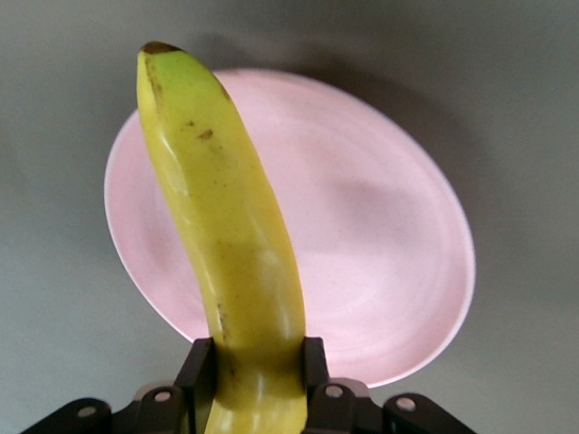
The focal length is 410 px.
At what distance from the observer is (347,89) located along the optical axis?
7.08 inches

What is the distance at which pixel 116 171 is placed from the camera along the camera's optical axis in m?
0.215

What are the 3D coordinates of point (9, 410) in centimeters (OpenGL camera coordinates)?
(-37.0, -25.5, -53.8)

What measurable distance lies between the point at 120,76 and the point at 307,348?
168 millimetres

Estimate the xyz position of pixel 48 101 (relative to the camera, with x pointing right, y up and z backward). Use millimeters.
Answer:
(-142, 68, -238)

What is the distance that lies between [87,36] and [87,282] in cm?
19.5

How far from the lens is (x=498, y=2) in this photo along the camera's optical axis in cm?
14.7

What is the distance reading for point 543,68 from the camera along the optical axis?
0.154 metres

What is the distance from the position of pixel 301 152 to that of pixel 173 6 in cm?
8.9

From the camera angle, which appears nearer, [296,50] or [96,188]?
[296,50]

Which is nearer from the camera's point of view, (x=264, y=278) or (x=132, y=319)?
(x=264, y=278)

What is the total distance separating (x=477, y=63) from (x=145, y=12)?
15.0 cm

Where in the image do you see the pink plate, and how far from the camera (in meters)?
(368, 241), 0.212 meters

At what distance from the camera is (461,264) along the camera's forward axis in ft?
0.612

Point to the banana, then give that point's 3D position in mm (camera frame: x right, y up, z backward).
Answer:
(231,229), at (-19, -4, -135)

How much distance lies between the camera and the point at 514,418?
0.255 meters

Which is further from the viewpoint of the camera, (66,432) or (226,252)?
(226,252)

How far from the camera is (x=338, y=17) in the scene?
0.166 meters

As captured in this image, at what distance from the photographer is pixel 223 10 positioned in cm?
17.9
